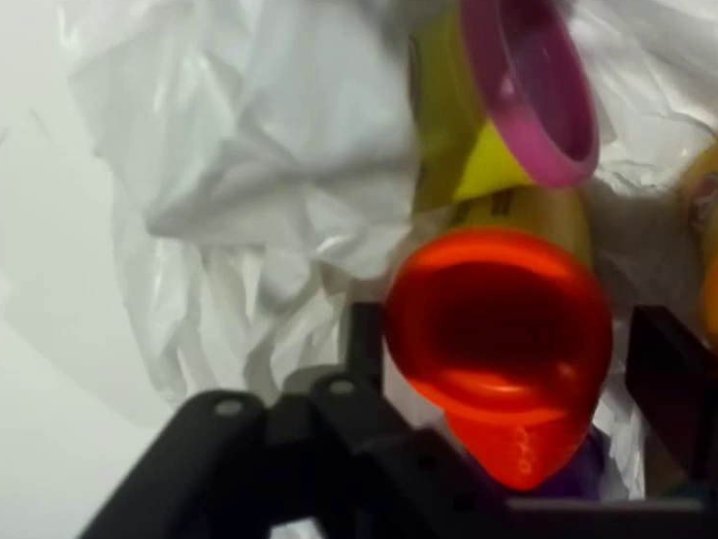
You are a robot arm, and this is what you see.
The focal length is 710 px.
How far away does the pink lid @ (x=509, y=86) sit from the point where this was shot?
13.2 centimeters

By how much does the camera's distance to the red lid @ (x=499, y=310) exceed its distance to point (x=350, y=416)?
3.8 centimeters

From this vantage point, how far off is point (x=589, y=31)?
16.4 centimeters

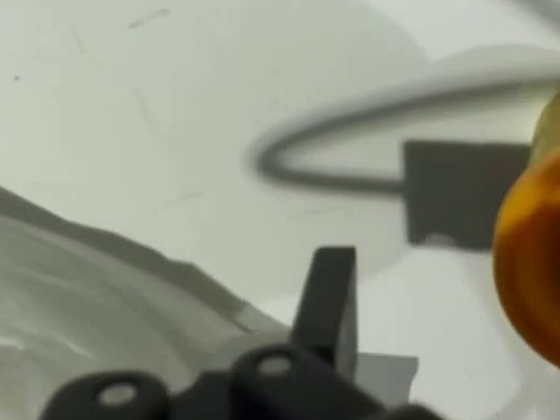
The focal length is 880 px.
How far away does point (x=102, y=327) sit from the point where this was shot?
22.2 centimeters

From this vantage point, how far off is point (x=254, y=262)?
23.5 centimeters

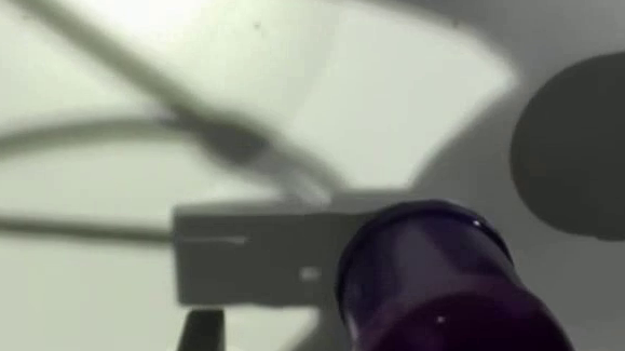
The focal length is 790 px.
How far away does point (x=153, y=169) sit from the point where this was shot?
19.7 centimeters

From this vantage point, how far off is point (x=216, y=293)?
20.8 centimeters

